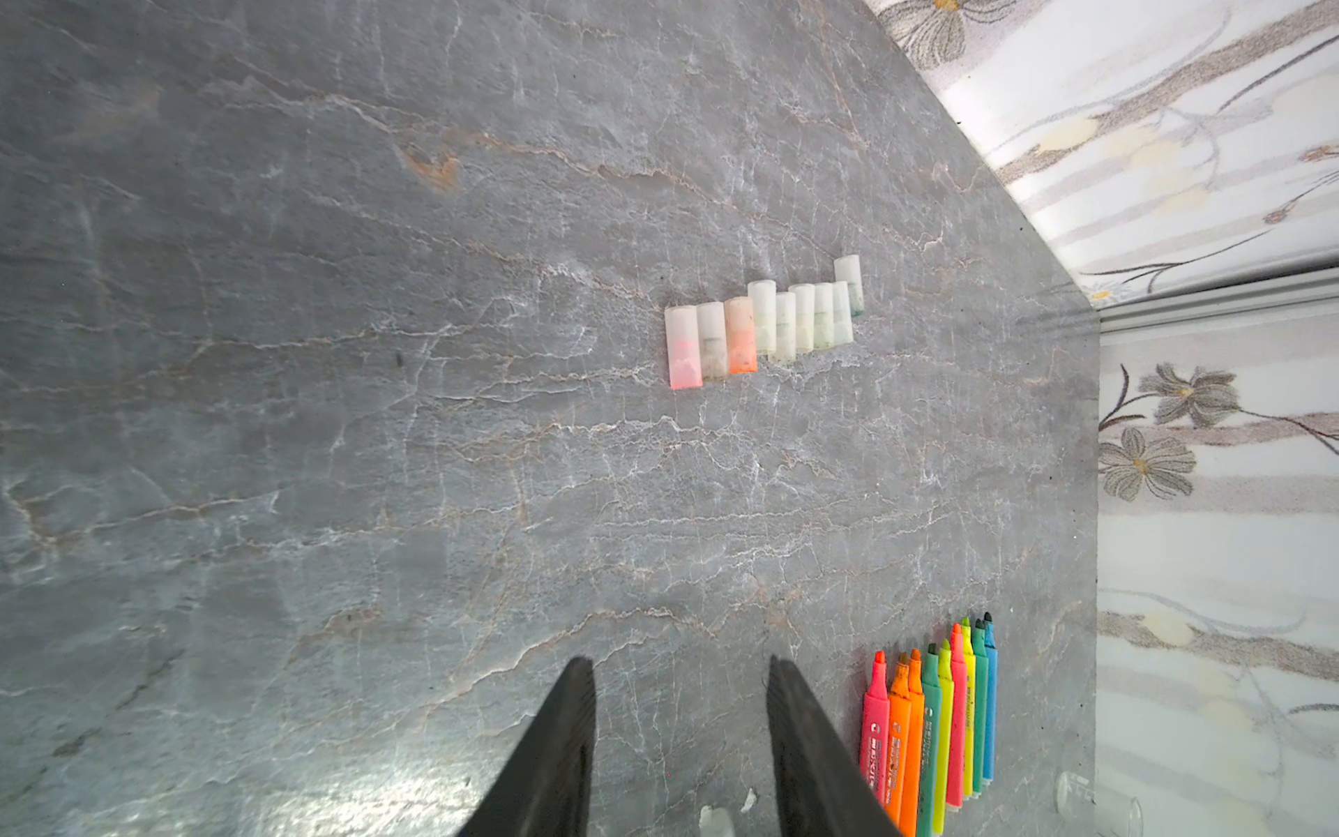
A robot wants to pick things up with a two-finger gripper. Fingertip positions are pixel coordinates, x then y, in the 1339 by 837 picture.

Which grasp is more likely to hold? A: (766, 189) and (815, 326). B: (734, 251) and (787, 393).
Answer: B

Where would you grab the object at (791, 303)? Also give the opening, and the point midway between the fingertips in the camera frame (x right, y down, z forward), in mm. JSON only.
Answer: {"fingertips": [[723, 275], [748, 400]], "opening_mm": 63, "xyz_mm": [28, -37, 249]}

